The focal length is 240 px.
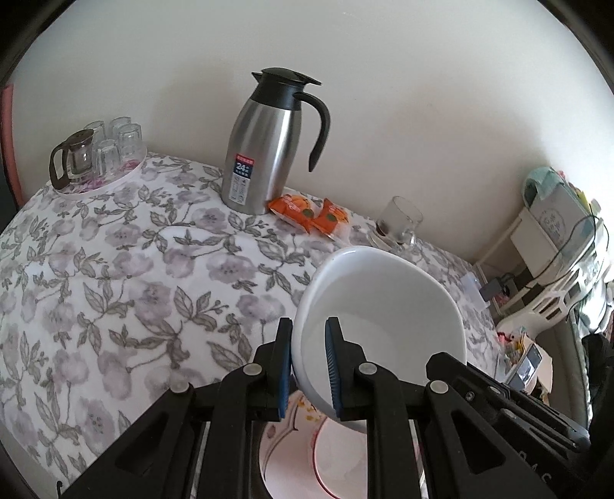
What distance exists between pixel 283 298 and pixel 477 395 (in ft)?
0.98

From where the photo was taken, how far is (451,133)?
0.42m

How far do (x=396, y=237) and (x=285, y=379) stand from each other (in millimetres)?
443

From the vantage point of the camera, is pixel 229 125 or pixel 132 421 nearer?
pixel 132 421

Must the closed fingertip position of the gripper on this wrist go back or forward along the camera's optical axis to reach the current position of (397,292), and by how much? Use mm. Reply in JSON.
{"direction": "forward", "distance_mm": 27}

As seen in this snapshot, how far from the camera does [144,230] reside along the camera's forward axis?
0.34 meters

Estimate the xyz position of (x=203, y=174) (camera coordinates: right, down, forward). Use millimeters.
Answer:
(-236, -209, 482)

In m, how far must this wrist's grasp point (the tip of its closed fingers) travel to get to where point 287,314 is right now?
0.21

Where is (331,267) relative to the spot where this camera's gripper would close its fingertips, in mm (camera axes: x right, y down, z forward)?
(15, -33, 4)

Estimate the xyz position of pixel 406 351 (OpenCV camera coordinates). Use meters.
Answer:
(0.074, 0.064, 0.154)

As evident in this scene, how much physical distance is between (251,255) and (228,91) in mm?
381

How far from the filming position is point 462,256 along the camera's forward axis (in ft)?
2.24

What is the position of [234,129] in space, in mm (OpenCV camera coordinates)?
(-124, -233, 347)

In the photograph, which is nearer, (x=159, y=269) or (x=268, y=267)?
(x=159, y=269)

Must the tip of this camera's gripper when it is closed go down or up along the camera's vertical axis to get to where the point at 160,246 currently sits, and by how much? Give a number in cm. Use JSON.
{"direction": "up", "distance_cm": 6.4}

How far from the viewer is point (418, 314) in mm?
154

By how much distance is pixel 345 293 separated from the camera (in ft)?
0.53

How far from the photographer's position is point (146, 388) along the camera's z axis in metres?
0.20

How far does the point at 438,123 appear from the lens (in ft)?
1.36

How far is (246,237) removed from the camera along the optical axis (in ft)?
1.28

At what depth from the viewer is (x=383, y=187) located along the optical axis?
0.55 metres

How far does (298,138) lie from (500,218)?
67.4 cm

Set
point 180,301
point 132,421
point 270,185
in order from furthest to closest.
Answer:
1. point 270,185
2. point 180,301
3. point 132,421

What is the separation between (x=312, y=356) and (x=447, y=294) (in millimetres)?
104

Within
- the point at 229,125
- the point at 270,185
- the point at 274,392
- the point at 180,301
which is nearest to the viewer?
the point at 274,392

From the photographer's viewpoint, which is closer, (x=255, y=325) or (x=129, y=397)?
(x=129, y=397)

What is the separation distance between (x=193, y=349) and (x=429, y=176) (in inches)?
24.42
